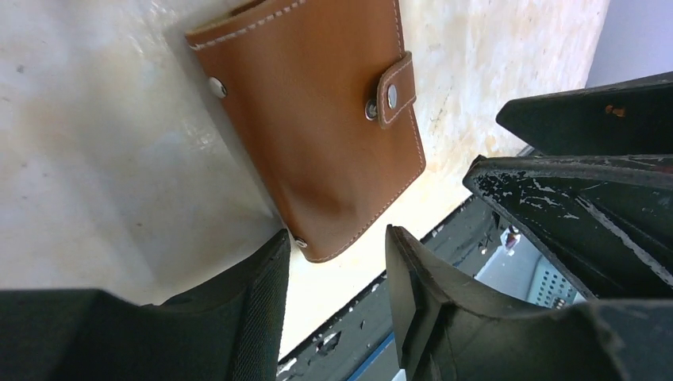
Q: Which of the point at 101,147 or the point at 655,50 is the shorter distance from the camera?
A: the point at 101,147
Q: When you look at this picture and think about how far things are from the camera, which would you say is nearer, the point at 592,275 or the point at 82,19?
A: the point at 82,19
Q: From this vantage point, how far off is the point at 460,154? Roughly is fine. Write numbers in words.
A: two hundred sixty-nine millimetres
Q: Can you tell how far the point at 478,87 is from the camera? Roughly is fine. Write numbers in words.
A: two hundred fifty-five millimetres
Q: What's the z-distance of the point at 418,211 from the camera? Roughly is fine. Write numbers in words.
A: two hundred forty-four millimetres
Q: What's the length of the vector from the point at 460,154 to the point at 82,19? Roughly is fine. Write numbers in words.
A: two hundred forty-four millimetres
